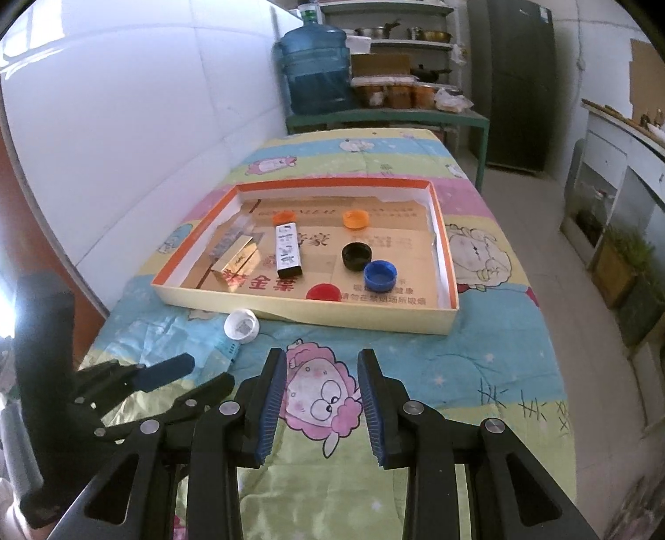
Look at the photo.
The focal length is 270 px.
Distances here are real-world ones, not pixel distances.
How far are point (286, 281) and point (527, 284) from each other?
~258mm
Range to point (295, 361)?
~203mm
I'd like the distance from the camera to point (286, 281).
~272mm
